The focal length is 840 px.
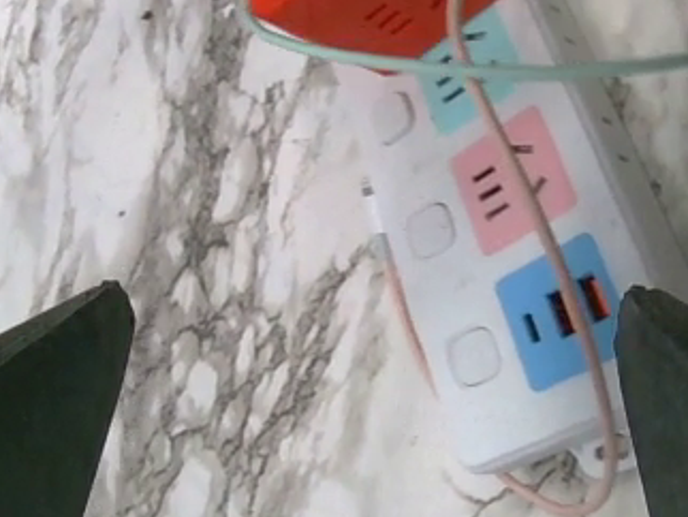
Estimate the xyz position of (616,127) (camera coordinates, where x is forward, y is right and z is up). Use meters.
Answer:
(0.241, 0.081, 0.039)

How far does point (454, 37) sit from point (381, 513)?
0.548 ft

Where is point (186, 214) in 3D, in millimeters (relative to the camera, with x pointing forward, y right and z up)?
(395, -72, 21)

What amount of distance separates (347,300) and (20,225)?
265 millimetres

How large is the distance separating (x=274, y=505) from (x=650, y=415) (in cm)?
23.4

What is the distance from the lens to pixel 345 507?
0.313 m

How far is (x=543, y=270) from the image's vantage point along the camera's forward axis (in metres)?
0.231

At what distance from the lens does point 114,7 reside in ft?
1.503

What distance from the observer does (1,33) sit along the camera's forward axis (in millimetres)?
550

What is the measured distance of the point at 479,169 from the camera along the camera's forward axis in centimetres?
24.8

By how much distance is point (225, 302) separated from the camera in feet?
1.213

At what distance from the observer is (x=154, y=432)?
395 millimetres

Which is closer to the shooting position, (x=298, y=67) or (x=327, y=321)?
(x=327, y=321)

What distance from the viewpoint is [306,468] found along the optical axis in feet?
1.076

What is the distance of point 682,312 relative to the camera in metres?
0.125

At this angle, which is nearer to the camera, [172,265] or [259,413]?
[259,413]

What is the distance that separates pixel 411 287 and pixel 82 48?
0.300m

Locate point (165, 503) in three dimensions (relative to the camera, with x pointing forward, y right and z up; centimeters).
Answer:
(38.5, -7.8, -10.8)

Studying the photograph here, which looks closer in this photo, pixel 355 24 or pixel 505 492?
pixel 355 24

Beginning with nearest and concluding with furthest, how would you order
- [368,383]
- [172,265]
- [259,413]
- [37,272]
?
[368,383], [259,413], [172,265], [37,272]

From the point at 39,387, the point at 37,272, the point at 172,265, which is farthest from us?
the point at 37,272

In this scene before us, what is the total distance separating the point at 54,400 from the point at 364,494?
202 mm

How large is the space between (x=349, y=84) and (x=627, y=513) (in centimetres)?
16.5
